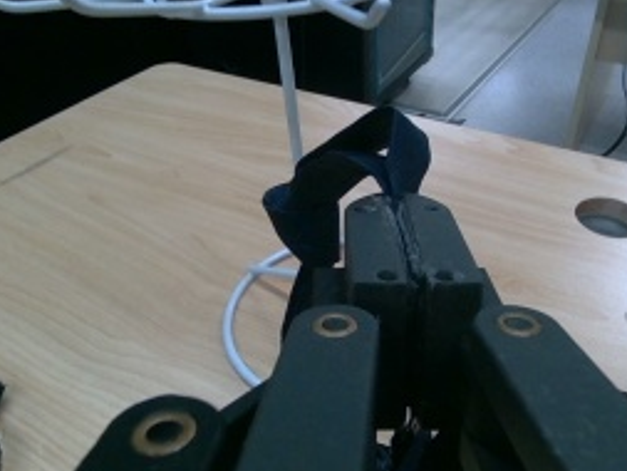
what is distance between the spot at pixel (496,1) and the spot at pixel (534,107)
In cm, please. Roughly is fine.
126
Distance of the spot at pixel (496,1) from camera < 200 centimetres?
Nope
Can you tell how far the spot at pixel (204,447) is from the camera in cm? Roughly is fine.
6
